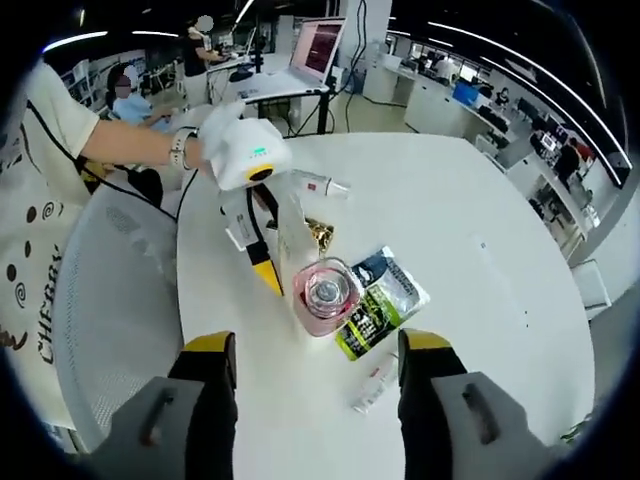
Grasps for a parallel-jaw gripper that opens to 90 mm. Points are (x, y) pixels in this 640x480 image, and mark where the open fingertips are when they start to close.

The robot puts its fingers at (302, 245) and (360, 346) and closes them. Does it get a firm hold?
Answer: No

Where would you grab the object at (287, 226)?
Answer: [[265, 275], [346, 244]]

